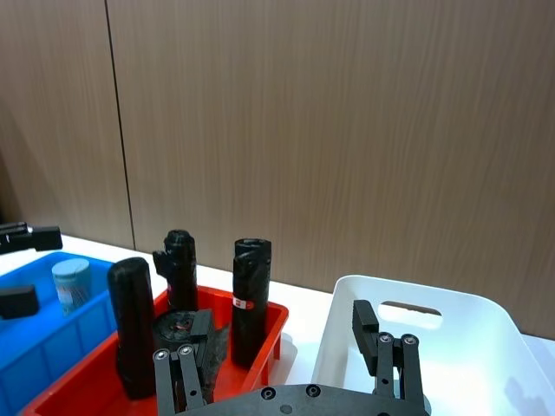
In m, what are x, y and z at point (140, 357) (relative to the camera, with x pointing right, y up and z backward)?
(-0.148, -0.162, -0.368)

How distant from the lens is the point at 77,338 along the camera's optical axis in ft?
1.41

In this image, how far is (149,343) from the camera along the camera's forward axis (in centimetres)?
37.3

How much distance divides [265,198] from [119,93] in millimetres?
340

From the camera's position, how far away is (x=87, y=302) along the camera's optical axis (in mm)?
515

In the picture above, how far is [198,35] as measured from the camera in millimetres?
552

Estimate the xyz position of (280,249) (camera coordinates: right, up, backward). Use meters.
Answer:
(0.009, -0.074, -0.625)

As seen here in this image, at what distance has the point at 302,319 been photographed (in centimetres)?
54.8

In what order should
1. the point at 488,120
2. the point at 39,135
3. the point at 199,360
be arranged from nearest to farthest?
the point at 199,360, the point at 488,120, the point at 39,135

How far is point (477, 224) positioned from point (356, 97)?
25.8cm

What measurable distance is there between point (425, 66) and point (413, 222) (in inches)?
8.90

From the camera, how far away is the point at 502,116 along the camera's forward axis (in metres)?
0.45

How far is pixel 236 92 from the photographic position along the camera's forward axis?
0.56 metres

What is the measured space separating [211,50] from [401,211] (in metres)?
0.40

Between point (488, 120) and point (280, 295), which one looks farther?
point (280, 295)

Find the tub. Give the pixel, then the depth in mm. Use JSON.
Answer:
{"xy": [70, 282], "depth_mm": 488}

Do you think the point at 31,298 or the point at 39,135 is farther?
the point at 39,135

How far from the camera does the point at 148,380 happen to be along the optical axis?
1.252 feet
